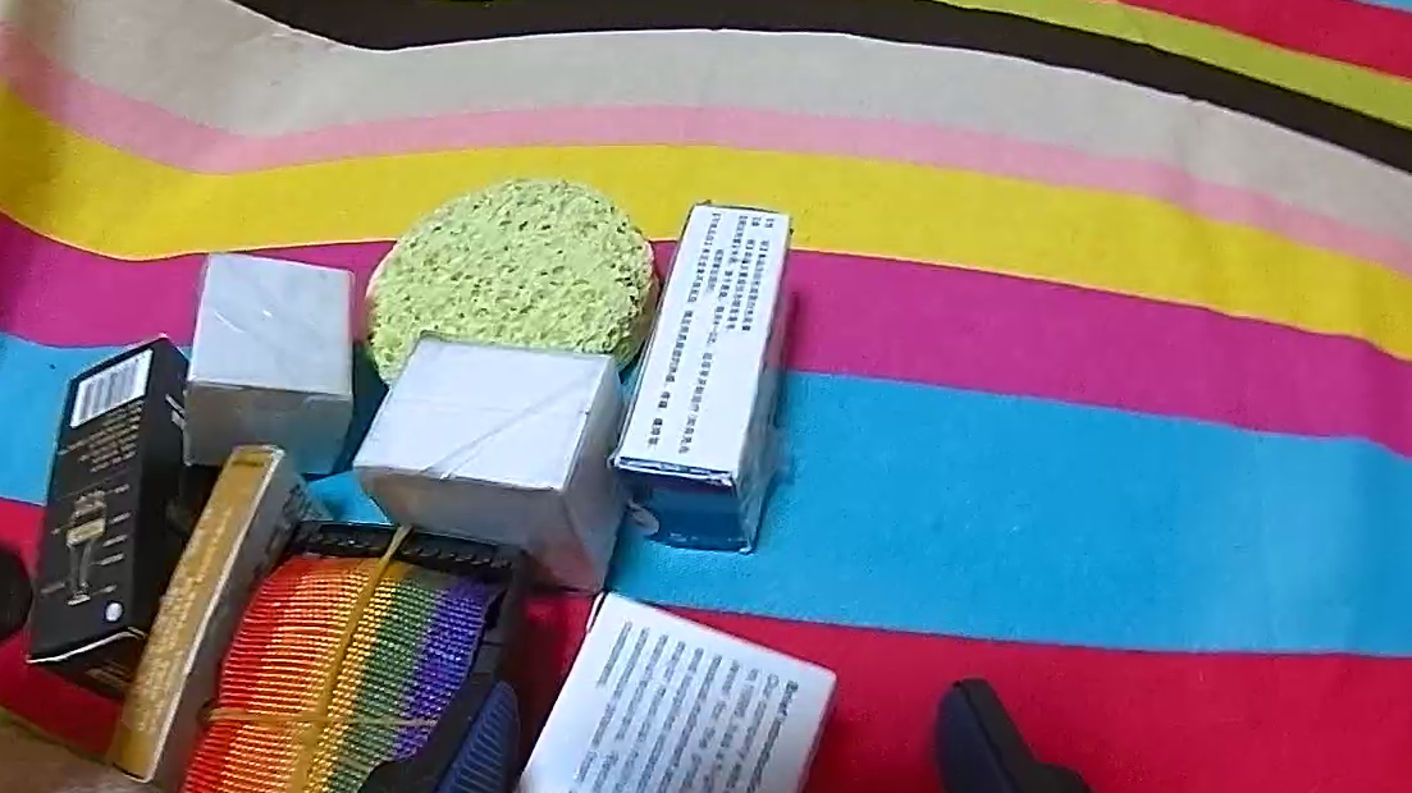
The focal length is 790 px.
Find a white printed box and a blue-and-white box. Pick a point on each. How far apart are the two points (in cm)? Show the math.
White printed box: pixel (681, 748), depth: about 11.0 cm
Blue-and-white box: pixel (713, 365), depth: about 15.3 cm
Offset in the image plane: about 6.2 cm
Depth offset = 15.3 - 11.0 = 4.3 cm
Distance = sqrt(offset in the image plane^2 + depth offset^2) = sqrt(6.2^2 + 4.3^2) = 7.5 cm
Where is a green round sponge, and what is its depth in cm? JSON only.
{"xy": [515, 269], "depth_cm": 19.3}
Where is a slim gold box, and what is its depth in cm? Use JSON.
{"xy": [208, 608], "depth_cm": 13.0}
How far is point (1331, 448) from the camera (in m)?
0.18
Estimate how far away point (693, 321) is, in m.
0.16
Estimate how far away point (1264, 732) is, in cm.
14.3
